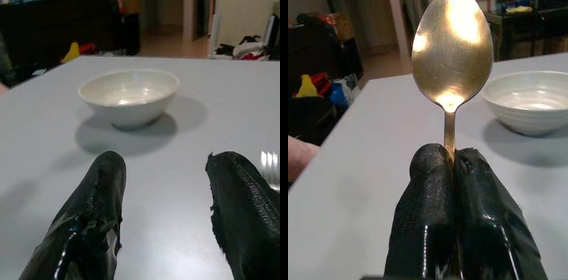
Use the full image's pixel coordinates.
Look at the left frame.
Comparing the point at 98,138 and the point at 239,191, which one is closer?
the point at 239,191

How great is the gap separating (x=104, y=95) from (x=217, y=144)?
0.655 feet

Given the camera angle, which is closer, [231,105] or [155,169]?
[155,169]

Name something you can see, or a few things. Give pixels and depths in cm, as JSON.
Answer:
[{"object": "silver fork", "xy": [272, 170], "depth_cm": 24.5}]

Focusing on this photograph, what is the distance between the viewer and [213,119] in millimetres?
373

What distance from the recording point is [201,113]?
1.291 ft

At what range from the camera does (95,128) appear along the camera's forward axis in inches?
15.13

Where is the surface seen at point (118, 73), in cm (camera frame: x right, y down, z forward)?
(-3.6, -11.3, 42.1)

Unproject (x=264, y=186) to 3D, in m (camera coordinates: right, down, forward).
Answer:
(0.034, 0.013, 0.067)

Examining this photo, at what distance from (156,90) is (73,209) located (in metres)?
0.35

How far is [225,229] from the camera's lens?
0.07 m

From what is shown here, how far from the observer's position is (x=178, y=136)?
0.34 metres

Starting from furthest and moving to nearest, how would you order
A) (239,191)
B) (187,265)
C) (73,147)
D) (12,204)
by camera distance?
(73,147)
(12,204)
(187,265)
(239,191)

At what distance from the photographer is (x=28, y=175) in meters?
0.31

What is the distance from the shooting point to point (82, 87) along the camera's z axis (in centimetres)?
37.7

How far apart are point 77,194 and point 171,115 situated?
0.34 m

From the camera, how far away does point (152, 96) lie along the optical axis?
398 mm

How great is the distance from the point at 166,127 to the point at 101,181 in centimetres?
29.8
